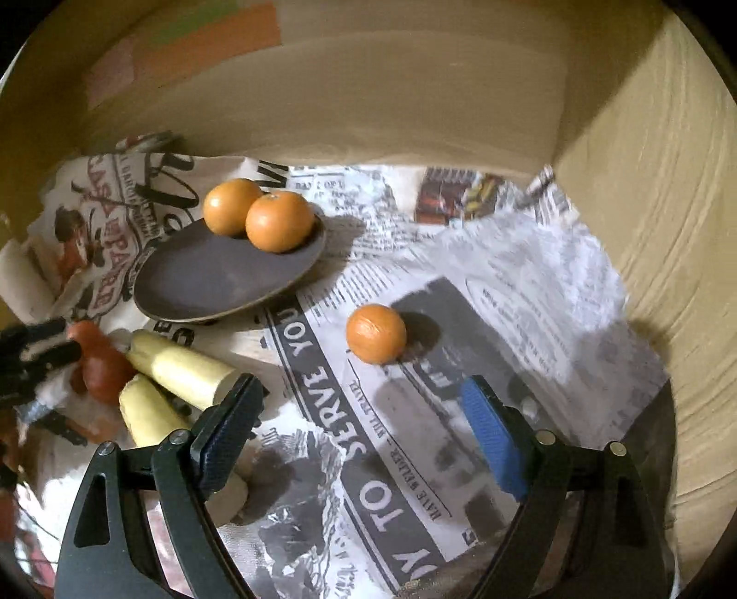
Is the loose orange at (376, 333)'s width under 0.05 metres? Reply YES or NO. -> YES
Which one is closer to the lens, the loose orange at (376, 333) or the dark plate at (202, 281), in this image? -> The loose orange is the nearer one.
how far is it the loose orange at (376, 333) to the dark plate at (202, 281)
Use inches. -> Around 7.0 inches.
